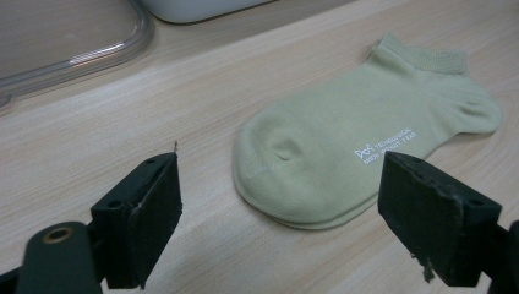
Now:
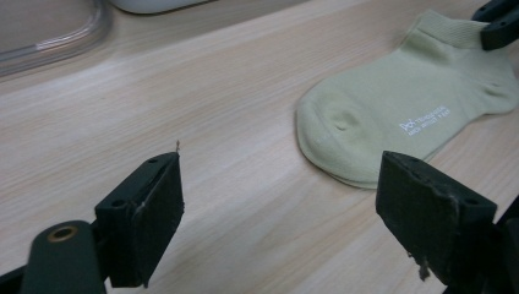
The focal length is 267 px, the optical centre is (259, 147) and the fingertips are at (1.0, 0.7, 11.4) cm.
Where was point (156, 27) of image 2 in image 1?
[194, 35]
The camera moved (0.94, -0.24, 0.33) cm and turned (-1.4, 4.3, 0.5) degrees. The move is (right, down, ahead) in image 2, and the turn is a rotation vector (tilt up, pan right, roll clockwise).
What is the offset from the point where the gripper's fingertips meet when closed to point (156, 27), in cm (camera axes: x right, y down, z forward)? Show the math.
Match in image 1: (194, 35)
Lens distortion: small, but the shift is too small to rely on once the turn is undone
Depth ~ 19.2 cm
Right of the camera = (x - centre x) * depth / focal length = (156 - 259) * 19.2 / 267 = -7.4 cm
Down from the camera = (y - centre y) * depth / focal length = (27 - 147) * 19.2 / 267 = -8.6 cm
Offset = (right, down, depth) - fingertips = (-7.4, -8.6, 19.2) - (1.0, 0.7, 11.4) = (-8.4, -9.3, 7.8) cm
Is that point where the fingertips would close? no
